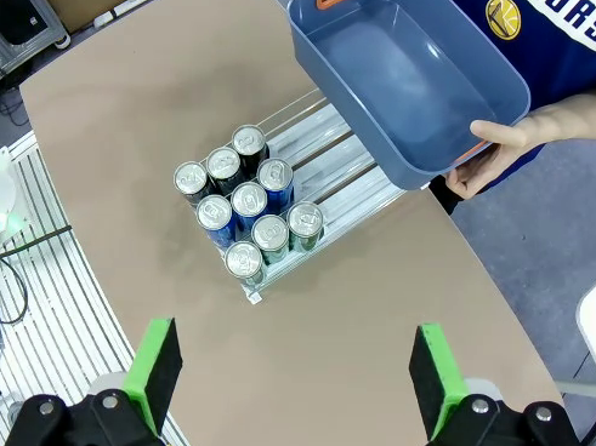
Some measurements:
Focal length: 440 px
Query: Depth to the point at <592, 236>, please.
Result: The point at <592, 236> has a depth from the camera of 168.0 cm.
Query: distance the point at <389, 22> and the point at <123, 319>
Result: A string stretched from the point at <389, 22> to the point at <123, 319> would measure 64.7 cm.
Query: Who's farther from the camera here, the point at <550, 291> or the point at <499, 155>?
Result: Between the point at <550, 291> and the point at <499, 155>, the more distant from the lens is the point at <550, 291>.
Query: Does the point at <123, 319> appear closer to the camera than the point at <548, 223> in this picture?
Result: Yep.
Query: Not the pixel distance, the real one: how far is the point at <592, 236> from the point at <550, 291>?
Result: The estimated distance from the point at <550, 291> to the point at <592, 236> is 35.9 cm.
Query: Quick one: the point at <20, 324> or the point at <389, 22>, which is farther out from the camera?
Result: Between the point at <389, 22> and the point at <20, 324>, the more distant from the lens is the point at <20, 324>.
Query: Between the point at <499, 155> and the point at <20, 324>, how far is it?
Result: The direct distance between the point at <20, 324> and the point at <499, 155> works out to 98.2 cm.
